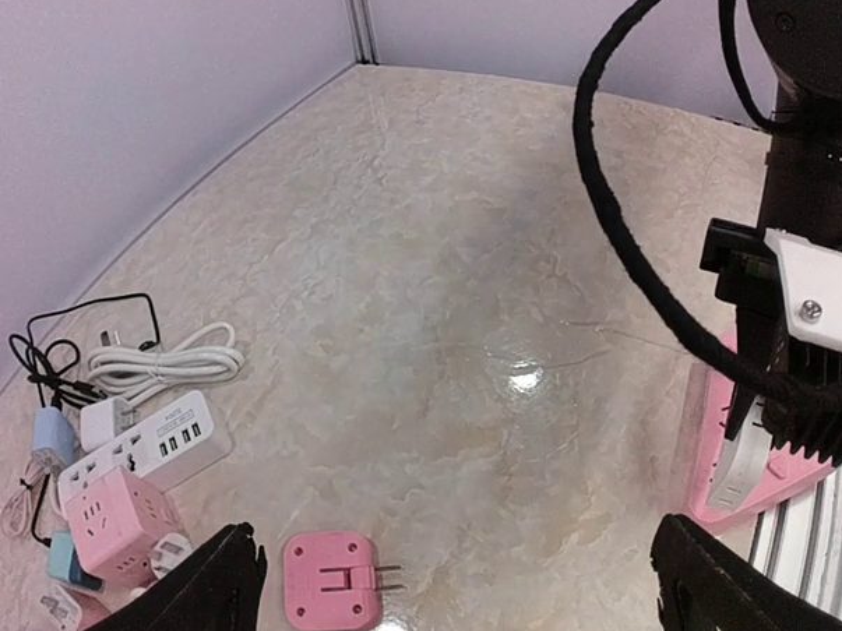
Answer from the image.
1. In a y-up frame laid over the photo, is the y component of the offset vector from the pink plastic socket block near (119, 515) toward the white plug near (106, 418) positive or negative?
positive
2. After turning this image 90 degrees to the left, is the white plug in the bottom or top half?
bottom
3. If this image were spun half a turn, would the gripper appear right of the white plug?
no
